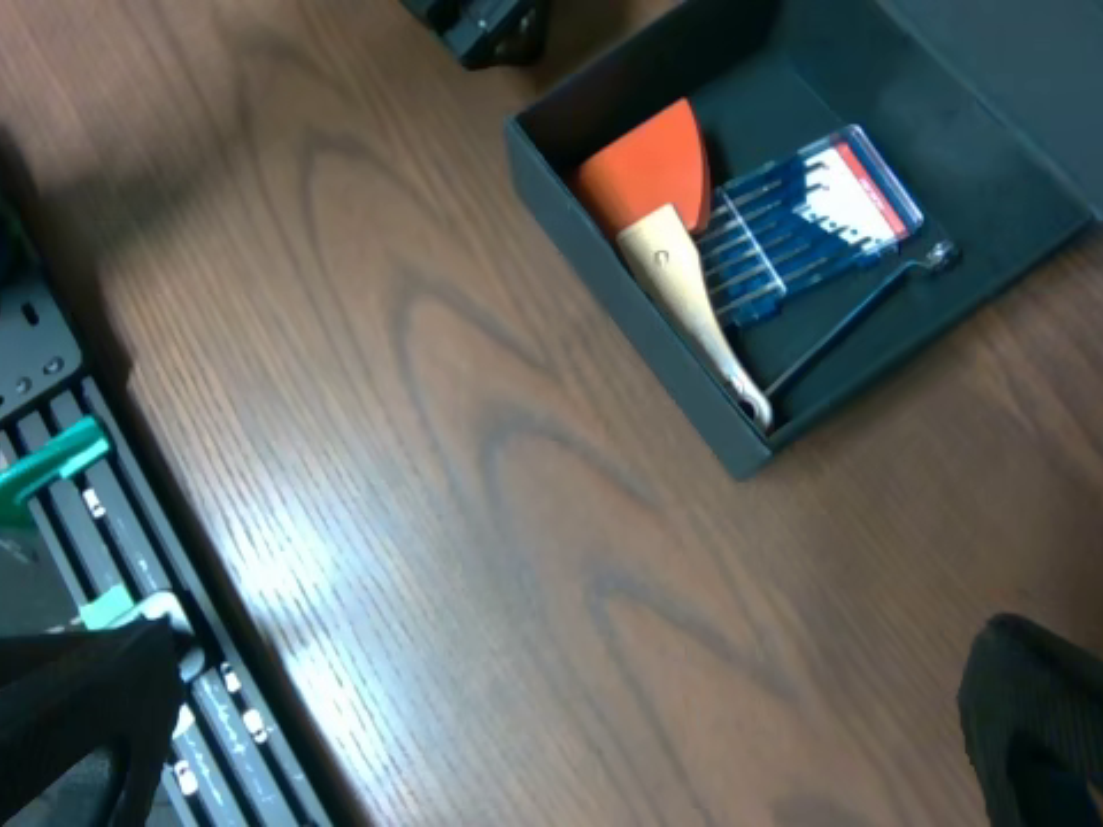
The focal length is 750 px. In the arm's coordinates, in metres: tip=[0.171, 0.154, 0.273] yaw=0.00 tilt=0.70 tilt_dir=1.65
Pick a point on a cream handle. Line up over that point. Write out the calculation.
Cream handle: at (656, 242)
Where the gripper would land: (567, 636)
Error right in the image ≈ 0.046 m
Error up in the image ≈ 0.191 m
Image right, in the arm's axes = (cos(yaw), sin(yaw)) = (cos(0.00), sin(0.00)) = (1.000, 0.000)
Image up, in the arm's axes = (-sin(yaw), cos(yaw)) = (0.000, 1.000)
Move = error right * image right + error up * image up = 0.046 * (1.000, 0.000) + 0.191 * (0.000, 1.000) = (0.046, 0.191) m
New position = tip + move = (0.171, 0.154) + (0.046, 0.191) = (0.217, 0.345) m
Length of the move = sqrt(0.046^2 + 0.191^2) = 0.196 m
Lined up already (within 0.02 m)? 0.196 >= 0.02, so no
